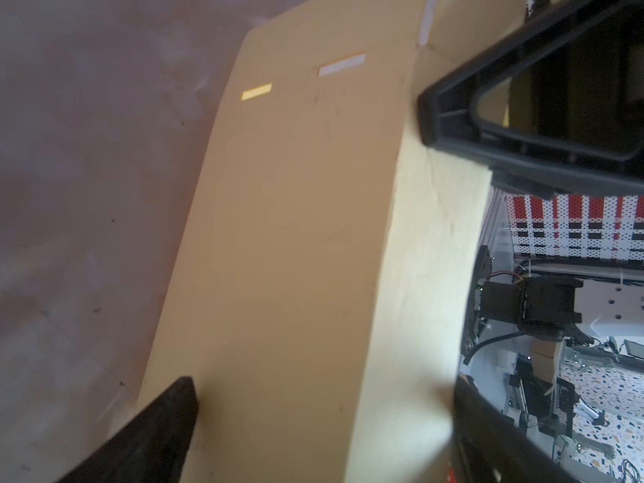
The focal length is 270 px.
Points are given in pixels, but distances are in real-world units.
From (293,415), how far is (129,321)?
99mm

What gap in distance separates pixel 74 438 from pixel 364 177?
155 mm

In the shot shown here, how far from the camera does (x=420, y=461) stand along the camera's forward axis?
7.6cm

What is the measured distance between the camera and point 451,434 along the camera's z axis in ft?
0.28

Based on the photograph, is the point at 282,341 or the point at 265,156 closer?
the point at 282,341

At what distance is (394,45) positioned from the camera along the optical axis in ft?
0.27

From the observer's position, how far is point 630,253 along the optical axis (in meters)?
0.62

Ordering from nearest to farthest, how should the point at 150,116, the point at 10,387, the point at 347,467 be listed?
1. the point at 347,467
2. the point at 10,387
3. the point at 150,116

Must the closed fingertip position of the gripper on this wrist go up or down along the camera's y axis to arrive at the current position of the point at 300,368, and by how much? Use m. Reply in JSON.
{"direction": "up", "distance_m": 0.017}

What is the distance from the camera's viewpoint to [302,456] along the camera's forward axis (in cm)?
6.9

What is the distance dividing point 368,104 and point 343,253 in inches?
1.69

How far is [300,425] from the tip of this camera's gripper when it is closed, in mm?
24

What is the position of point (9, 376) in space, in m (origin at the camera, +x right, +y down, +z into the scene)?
(-0.117, 0.047, 0.101)

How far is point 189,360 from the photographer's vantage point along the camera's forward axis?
10.6cm

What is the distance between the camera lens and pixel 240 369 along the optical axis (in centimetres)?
8.8

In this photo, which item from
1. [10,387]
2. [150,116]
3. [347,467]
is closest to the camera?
[347,467]

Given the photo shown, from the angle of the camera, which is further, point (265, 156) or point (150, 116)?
point (150, 116)

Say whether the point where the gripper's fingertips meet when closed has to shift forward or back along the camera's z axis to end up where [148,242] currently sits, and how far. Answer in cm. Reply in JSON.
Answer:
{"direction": "forward", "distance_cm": 3.7}

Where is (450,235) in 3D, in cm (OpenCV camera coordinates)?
(3.8, -0.2, 8.2)

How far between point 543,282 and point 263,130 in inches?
18.73

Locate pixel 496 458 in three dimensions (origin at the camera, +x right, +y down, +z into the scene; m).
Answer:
(0.042, 0.049, 0.067)

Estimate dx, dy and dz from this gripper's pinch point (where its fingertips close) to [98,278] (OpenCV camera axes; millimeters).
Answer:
(-96, -35, 23)

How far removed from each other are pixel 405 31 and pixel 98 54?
12.7cm

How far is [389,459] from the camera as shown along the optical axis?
0.07m

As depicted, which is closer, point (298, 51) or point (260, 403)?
point (260, 403)

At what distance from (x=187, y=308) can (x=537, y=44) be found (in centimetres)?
14.8

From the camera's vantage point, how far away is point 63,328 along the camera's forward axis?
4.36 inches
